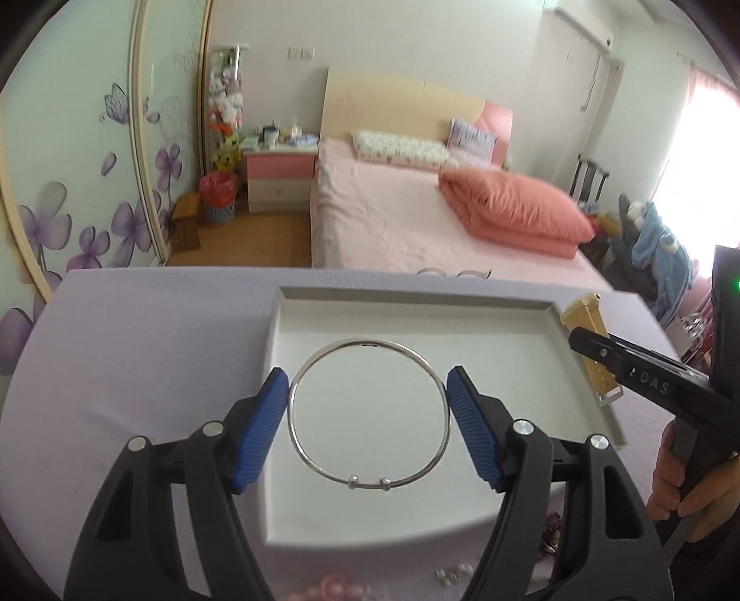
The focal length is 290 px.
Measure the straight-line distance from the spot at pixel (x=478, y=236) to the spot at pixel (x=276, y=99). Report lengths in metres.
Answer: ~1.60 m
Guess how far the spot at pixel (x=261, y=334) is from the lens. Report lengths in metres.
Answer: ~0.25 m
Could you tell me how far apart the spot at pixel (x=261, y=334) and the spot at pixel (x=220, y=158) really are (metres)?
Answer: ~1.85 m
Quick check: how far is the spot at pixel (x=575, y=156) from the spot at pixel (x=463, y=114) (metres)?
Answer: ~1.48 m
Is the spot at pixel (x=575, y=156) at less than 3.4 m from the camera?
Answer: Yes
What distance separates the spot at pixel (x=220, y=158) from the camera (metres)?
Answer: ~1.54 m
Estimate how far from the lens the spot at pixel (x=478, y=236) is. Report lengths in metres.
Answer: ~1.12 m
